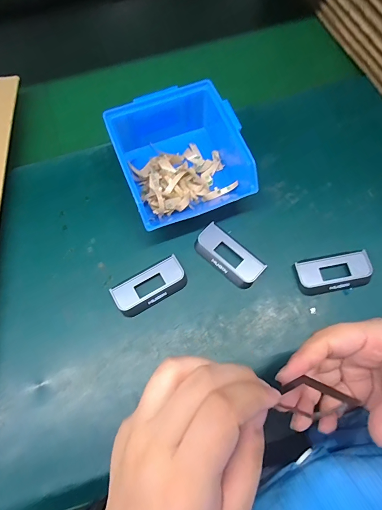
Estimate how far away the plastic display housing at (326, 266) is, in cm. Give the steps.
Endpoints: (297, 279), (372, 265)
True size ≈ 7.8 cm
Size in the image = √((372 - 297)² + (279 - 265)²) = 76 px
Focal length ≈ 330 px
Depth = focal length × true size / size in the image = 330 × 7.8 / 76 = 33.9 cm
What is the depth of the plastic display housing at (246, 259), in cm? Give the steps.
Endpoints: (199, 233), (256, 280)
True size ≈ 7.7 cm
Size in the image = √((256 - 199)² + (280 - 233)²) = 74 px
Depth = focal length × true size / size in the image = 330 × 7.7 / 74 = 34.3 cm
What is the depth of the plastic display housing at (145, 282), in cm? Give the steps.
Endpoints: (116, 306), (183, 269)
True size ≈ 7.8 cm
Size in the image = √((183 - 116)² + (306 - 269)²) = 77 px
Depth = focal length × true size / size in the image = 330 × 7.8 / 77 = 33.4 cm
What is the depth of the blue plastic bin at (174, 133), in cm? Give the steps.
Endpoints: (159, 91), (207, 212)
True size ≈ 14.0 cm
Size in the image = √((207 - 159)² + (212 - 91)²) = 130 px
Depth = focal length × true size / size in the image = 330 × 14.0 / 130 = 35.5 cm
